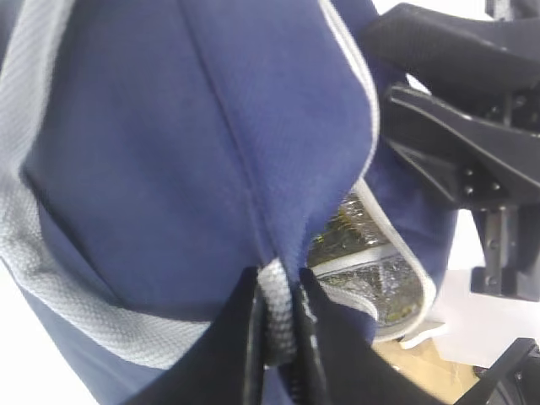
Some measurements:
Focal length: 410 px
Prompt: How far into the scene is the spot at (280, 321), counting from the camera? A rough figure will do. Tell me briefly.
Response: It's about 4 inches away.

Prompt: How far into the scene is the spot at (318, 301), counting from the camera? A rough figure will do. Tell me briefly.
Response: It's about 4 inches away.

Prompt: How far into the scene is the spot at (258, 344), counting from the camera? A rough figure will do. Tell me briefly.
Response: It's about 3 inches away.

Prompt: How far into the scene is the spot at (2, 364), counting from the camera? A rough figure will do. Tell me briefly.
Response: It's about 9 inches away.

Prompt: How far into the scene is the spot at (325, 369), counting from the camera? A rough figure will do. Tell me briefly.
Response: It's about 3 inches away.

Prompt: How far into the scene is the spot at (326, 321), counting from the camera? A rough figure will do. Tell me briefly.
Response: It's about 3 inches away.

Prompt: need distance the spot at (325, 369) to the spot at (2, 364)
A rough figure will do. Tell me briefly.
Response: Looks like 9 inches.

